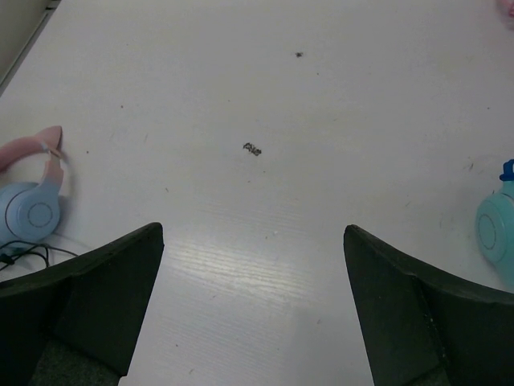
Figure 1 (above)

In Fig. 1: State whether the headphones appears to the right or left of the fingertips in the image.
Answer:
Left
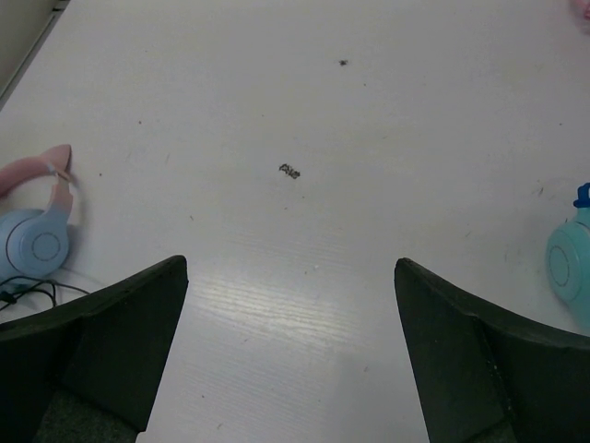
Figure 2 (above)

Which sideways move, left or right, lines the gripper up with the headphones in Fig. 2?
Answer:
Left
